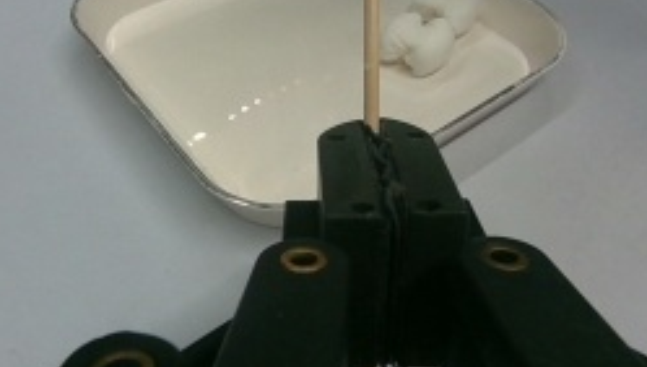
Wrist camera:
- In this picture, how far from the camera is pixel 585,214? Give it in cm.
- About 17.9 centimeters.
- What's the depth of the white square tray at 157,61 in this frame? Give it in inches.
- Approximately 8.8 inches.
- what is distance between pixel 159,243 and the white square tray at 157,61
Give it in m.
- 0.086 meters
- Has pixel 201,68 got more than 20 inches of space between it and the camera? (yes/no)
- no
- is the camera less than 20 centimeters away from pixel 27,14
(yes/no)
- no
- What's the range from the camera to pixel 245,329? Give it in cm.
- Roughly 6.1 centimeters.
